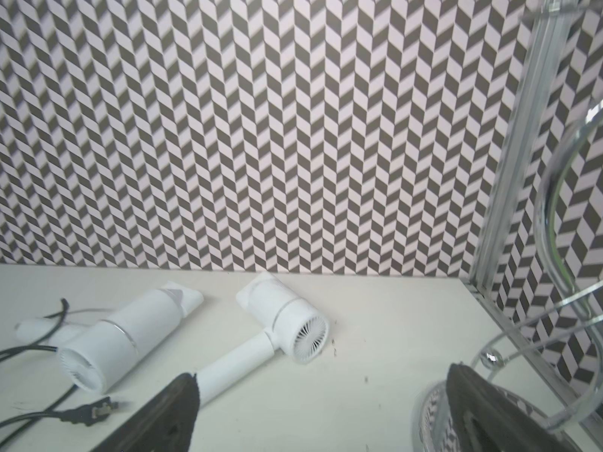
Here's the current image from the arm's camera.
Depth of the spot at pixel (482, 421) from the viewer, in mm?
I'd say 70 mm.
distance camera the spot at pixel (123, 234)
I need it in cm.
55.1 cm or so.
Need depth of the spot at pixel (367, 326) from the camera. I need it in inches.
The spot at pixel (367, 326) sits about 15.0 in away.
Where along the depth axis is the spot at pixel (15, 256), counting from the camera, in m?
It's about 0.580 m away.
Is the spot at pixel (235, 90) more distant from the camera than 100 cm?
No
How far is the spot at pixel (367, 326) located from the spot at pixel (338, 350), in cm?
About 6.9 cm.
